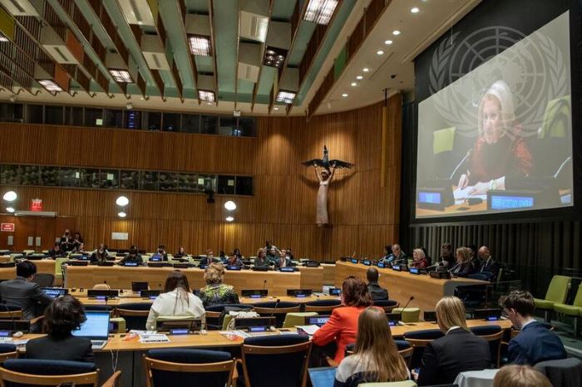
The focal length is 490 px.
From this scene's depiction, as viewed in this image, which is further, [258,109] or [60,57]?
[258,109]

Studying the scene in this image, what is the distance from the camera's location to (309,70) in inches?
540

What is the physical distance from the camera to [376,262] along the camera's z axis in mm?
13195

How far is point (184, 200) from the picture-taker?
2020 centimetres

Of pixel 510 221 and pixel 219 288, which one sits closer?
pixel 219 288

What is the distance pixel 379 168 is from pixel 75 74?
417 inches

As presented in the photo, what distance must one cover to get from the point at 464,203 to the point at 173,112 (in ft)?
45.1

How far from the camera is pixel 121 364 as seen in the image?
4234 millimetres

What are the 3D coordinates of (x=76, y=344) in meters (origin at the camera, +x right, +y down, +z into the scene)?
(-1.43, 1.01, 3.29)

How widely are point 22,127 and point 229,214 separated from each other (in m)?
8.95

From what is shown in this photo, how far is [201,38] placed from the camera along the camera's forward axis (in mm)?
11328

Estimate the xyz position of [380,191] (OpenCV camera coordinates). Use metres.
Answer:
(3.15, -0.07, 17.44)

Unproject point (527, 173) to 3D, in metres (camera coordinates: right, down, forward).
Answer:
(4.11, -0.34, 8.59)

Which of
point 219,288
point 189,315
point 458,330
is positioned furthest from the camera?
point 219,288

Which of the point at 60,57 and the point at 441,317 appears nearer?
the point at 441,317

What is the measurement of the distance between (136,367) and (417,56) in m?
11.5

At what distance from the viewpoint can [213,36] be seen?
1132cm

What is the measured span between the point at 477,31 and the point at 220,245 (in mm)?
12995

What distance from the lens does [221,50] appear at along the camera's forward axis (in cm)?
1477

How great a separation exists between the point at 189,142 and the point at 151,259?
24.4 feet

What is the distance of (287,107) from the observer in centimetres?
1830

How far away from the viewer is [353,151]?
1898 centimetres

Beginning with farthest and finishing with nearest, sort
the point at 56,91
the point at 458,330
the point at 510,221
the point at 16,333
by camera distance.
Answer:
the point at 56,91, the point at 510,221, the point at 16,333, the point at 458,330
